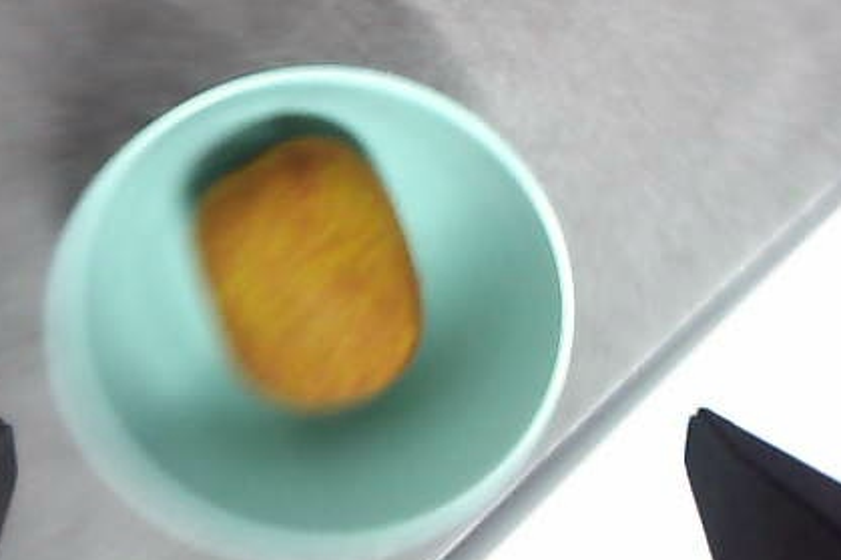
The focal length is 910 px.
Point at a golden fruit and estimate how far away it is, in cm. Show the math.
Location: (308, 271)
Edge pixels: (264, 153), (357, 401)
Apparent span = √((357 - 264)² + (401 - 153)²) = 265 px
Actual span ≈ 7.0 cm
Depth = focal length · actual span / apparent span = 910 · 7.0 / 265 = 24.0 cm
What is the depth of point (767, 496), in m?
0.10
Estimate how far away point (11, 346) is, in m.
0.27
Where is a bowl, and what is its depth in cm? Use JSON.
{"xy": [502, 398], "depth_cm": 23.5}
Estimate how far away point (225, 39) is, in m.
0.25
